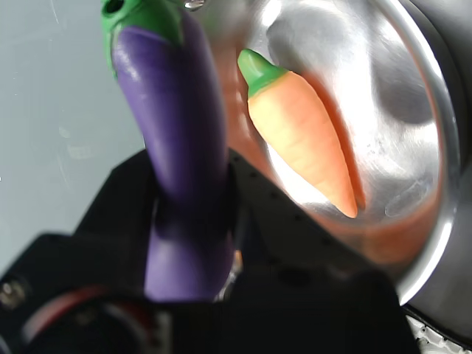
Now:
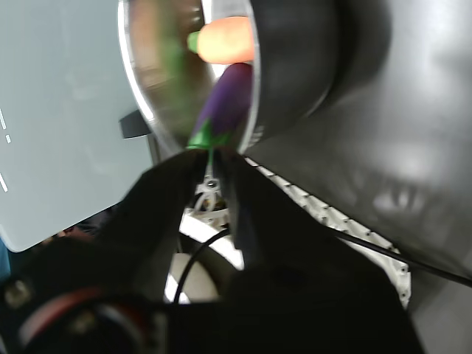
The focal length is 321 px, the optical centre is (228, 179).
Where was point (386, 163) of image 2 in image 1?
out of view
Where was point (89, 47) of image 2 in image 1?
[91, 105]
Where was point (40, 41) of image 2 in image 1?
[32, 94]
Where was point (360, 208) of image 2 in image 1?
[438, 315]
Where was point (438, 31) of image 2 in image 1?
out of view
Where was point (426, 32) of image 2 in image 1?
out of view
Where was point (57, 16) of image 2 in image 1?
[51, 63]
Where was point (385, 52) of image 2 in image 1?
out of view
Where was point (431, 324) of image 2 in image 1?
out of view
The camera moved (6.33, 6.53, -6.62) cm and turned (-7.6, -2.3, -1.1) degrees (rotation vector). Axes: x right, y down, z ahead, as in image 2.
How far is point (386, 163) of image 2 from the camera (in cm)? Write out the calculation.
Match in image 1: out of view, so can't triangulate
Depth by eye: about 22.4 cm
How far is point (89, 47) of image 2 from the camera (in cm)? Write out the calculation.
Match in image 1: (91, 105)
Lens distortion: too large to triangulate
Depth by eye: about 47.2 cm
